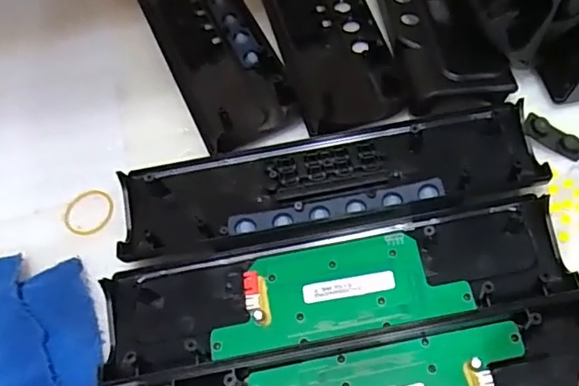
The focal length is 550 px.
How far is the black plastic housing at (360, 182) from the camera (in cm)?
33.0
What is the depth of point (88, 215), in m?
0.332
